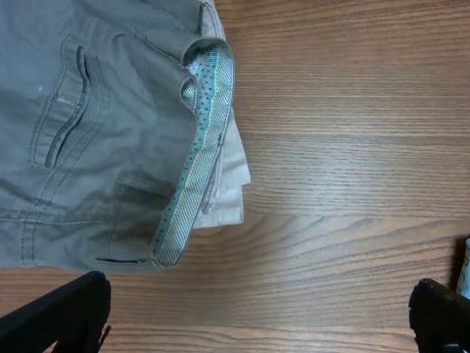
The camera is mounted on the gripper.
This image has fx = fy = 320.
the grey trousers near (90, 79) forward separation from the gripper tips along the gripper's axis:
0.21 meters.
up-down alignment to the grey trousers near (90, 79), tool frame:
Up 0.03 meters.
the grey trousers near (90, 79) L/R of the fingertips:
Left.
